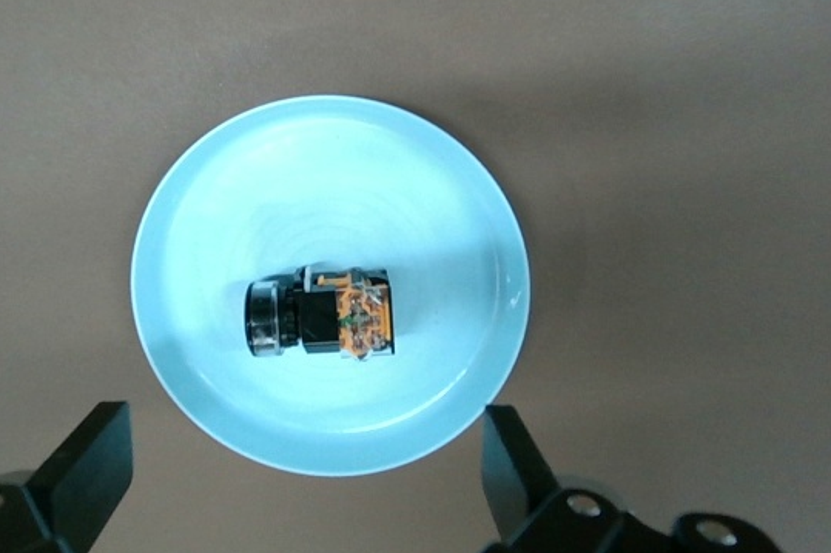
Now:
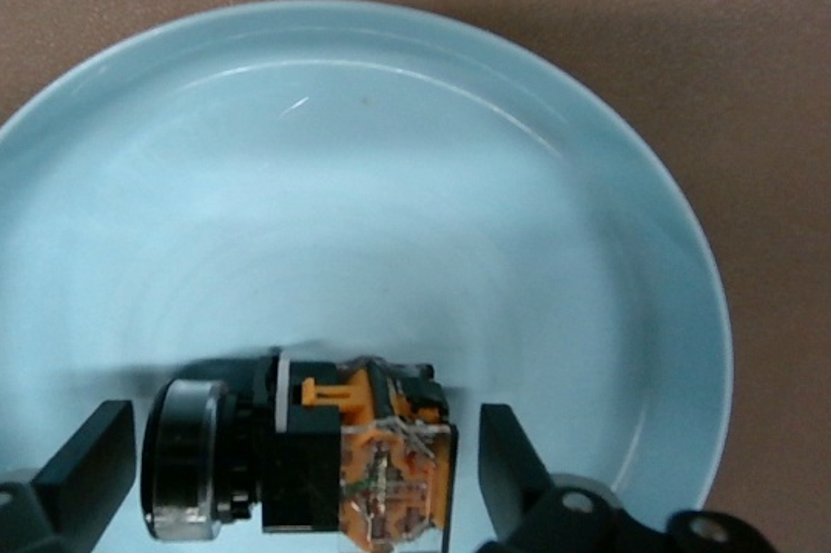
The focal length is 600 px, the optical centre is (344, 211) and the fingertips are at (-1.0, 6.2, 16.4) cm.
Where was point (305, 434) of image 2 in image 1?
[318, 292]
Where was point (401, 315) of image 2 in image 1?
[368, 244]
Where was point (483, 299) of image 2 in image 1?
[409, 234]
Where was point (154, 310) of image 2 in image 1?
[242, 251]
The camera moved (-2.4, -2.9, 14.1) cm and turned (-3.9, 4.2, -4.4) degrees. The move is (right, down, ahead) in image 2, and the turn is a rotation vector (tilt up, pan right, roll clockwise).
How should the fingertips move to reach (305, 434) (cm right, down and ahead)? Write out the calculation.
In image 1: (318, 292)
Lens distortion: small
Corrected for the turn = (318, 292) rotated by (3.9, -4.2, 4.4) degrees = (269, 247)
Disparity in y = 247 - 434 = -187 px
Pixels from centre = 247 - 211 = 36 px
Depth = (focal length · move down - pixels from centre · move ahead) / disparity = (600 · (-2.9) - 36 · 14.1) / (-187) = (-1740 - 507.6) / (-187) = -2247.6 / (-187) = 12.0 cm
Right of the camera = (x - centre x) · depth / focal length = (305 - 344) · 12.0 / 600 = -0.8 cm
Down from the camera = (y - centre y) · depth / focal length = (434 - 211) · 12.0 / 600 = 4.5 cm
From the fingertips = (right, down, depth) - fingertips = (-0.8, 4.5, 12.0) - (-1.0, 6.2, 16.4) = (0.2, -1.7, -4.4) cm
If I closed now, would that point be between the fingertips? no
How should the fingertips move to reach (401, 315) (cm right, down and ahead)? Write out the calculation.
In image 1: (368, 244)
Lens distortion: small
Corrected for the turn = (368, 244) rotated by (3.9, -4.2, 4.4) degrees = (323, 203)
Disparity in y = 203 - 315 = -112 px
Pixels from centre = 203 - 211 = -8 px
Depth = (focal length · move down - pixels from centre · move ahead) / disparity = (600 · (-2.9) - (-8) · 14.1) / (-112) = (-1740 - (-112.8)) / (-112) = -1627.2 / (-112) = 14.5 cm
Right of the camera = (x - centre x) · depth / focal length = (401 - 344) · 14.5 / 600 = 1.4 cm
Down from the camera = (y - centre y) · depth / focal length = (315 - 211) · 14.5 / 600 = 2.5 cm
From the fingertips = (right, down, depth) - fingertips = (1.4, 2.5, 14.5) - (-1.0, 6.2, 16.4) = (2.4, -3.7, -1.9) cm
If I closed now, would that point be between the fingertips? no
